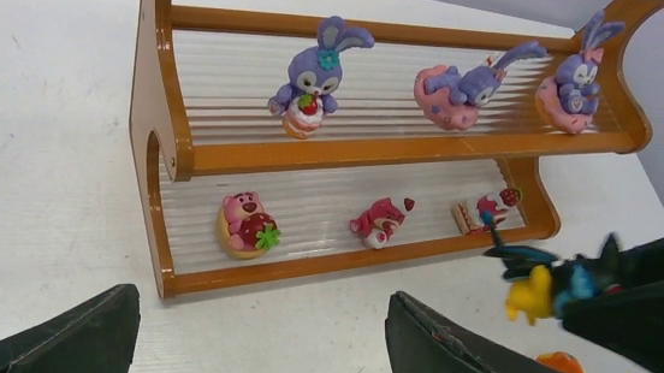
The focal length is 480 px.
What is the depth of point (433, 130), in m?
0.398
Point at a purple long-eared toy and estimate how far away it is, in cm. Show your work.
Pixel: (315, 71)
Edge pixels: (293, 57), (338, 83)
Size in the image = √((338 − 293)² + (83 − 57)²) = 52 px
Actual size ≈ 3.4 cm
Depth = focal length × actual size ÷ size in the image = 480 × 3.4 ÷ 52 = 31.4 cm
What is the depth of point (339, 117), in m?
0.375
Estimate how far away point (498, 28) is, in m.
0.783
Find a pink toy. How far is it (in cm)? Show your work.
Pixel: (377, 224)
Edge pixels: (372, 206), (396, 229)
Size in the image = √((396 − 372)² + (229 − 206)²) = 33 px
Actual size ≈ 3.4 cm
Depth = focal length × actual size ÷ size in the image = 480 × 3.4 ÷ 33 = 49.5 cm
